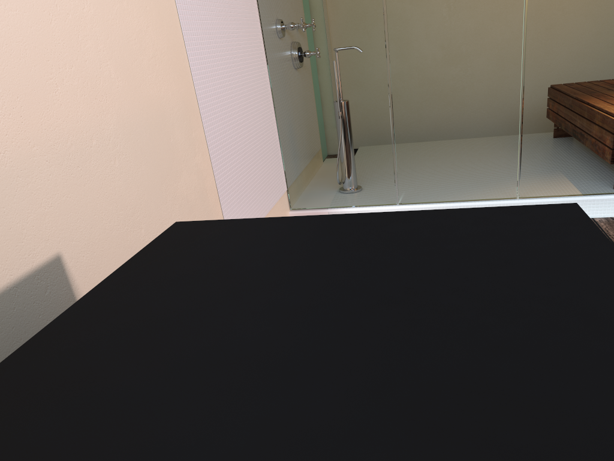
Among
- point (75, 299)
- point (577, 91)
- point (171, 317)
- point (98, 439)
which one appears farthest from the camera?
point (577, 91)

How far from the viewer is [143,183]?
1.64 meters

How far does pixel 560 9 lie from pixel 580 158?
77 cm

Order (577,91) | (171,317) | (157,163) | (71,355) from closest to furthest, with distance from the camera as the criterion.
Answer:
(71,355) → (171,317) → (157,163) → (577,91)

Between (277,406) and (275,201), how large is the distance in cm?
254

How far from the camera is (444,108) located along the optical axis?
2.91 meters

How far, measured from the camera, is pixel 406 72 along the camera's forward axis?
287cm

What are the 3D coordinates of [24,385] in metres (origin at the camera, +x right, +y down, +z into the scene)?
(-0.33, 0.16, 0.62)

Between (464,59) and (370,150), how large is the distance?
69 centimetres

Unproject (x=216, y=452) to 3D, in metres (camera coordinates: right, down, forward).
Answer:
(-0.08, 0.18, 0.48)

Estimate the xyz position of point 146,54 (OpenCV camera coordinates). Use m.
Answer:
(-0.51, -0.63, 1.70)

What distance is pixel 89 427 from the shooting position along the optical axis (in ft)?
1.76

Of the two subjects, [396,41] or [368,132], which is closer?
[396,41]

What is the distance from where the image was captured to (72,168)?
4.31 feet

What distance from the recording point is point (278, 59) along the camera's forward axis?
2.97 metres

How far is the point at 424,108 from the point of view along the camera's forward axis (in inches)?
115

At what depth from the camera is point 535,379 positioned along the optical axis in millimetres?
523

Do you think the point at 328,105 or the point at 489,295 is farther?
the point at 328,105

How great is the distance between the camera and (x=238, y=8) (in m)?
2.59

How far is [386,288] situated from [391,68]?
94.7 inches

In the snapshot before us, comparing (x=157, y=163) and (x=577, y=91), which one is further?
(x=577, y=91)

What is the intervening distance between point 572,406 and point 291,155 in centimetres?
282

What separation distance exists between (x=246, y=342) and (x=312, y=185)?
2.65 metres
